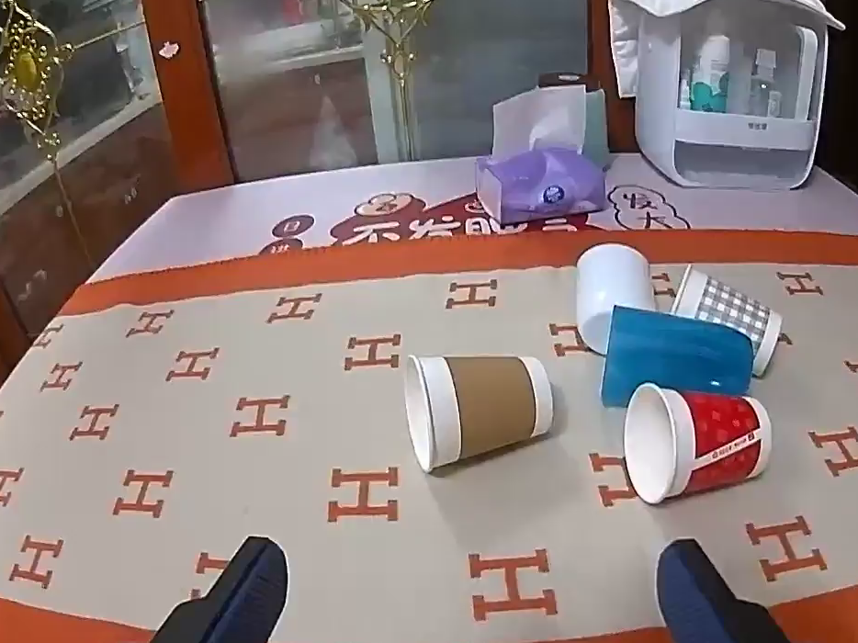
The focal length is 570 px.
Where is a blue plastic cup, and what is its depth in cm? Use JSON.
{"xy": [664, 350], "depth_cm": 37.3}
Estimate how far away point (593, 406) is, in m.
0.418
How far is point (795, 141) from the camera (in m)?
0.665
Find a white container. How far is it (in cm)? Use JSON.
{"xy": [670, 14], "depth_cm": 54.7}
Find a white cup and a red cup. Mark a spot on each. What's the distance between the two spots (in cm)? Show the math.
White cup: pixel (614, 275), depth ≈ 45.6 cm
Red cup: pixel (690, 441), depth ≈ 30.9 cm
Gap in the image plane ≈ 12.5 cm
Depth gap = 45.6 − 30.9 = 14.7 cm
Distance = √(gap in the image plane² + depth gap²) = √(12.5² + 14.7²) = 19.3 cm
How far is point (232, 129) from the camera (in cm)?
83.0
